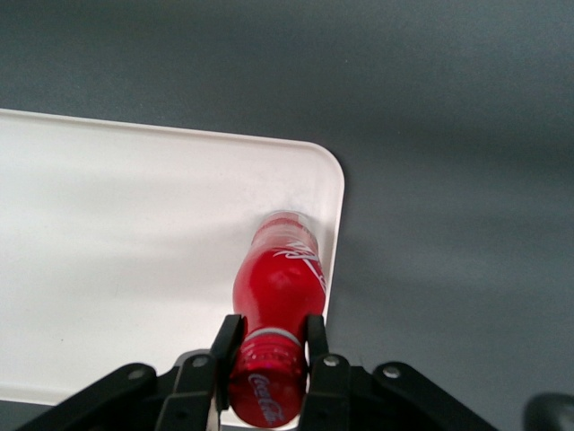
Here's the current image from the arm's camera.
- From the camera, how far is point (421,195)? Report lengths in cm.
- It's 29.4 cm away.
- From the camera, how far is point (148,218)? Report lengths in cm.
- It's 30.2 cm away.
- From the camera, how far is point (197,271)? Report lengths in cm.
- It's 30.9 cm away.
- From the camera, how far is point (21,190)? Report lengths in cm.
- It's 30.0 cm away.
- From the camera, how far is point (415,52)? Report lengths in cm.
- It's 27.5 cm away.
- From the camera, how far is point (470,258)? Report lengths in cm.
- It's 30.2 cm away.
